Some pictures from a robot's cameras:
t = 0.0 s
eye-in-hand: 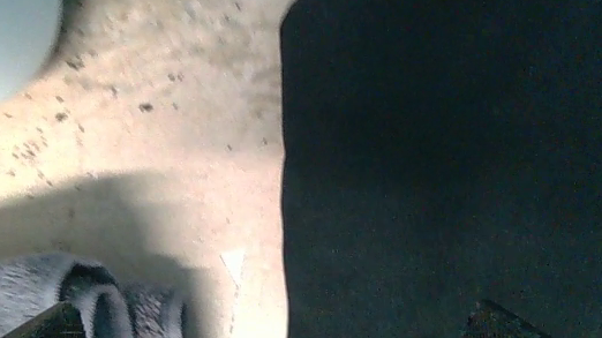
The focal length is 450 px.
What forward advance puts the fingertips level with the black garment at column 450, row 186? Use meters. 0.075 metres
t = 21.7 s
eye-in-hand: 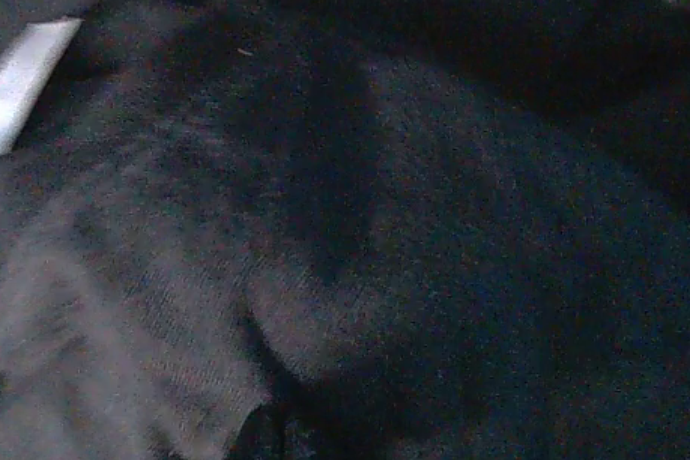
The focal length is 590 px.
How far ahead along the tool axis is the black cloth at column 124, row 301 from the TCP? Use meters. 0.025 metres
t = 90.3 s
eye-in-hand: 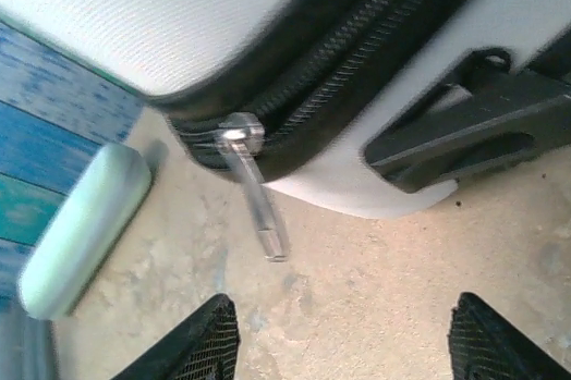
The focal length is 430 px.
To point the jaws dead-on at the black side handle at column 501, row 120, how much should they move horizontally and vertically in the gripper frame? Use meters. 0.036 metres to the right and 0.038 metres up
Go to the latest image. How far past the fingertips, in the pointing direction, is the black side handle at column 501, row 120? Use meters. 0.022 metres
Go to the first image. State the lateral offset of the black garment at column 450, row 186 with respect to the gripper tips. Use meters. 0.065 metres to the right
